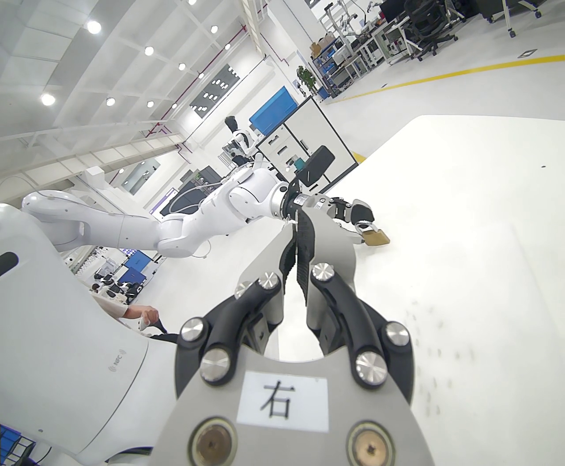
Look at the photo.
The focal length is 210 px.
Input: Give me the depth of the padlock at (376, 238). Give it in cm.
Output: 37.0 cm
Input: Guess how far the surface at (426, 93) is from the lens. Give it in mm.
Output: 2509 mm
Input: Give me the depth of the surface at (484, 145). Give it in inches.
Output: 14.0 in
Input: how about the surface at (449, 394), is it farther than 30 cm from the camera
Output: no
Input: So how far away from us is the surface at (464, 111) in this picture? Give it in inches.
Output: 68.6 in
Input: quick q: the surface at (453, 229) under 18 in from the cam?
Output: yes
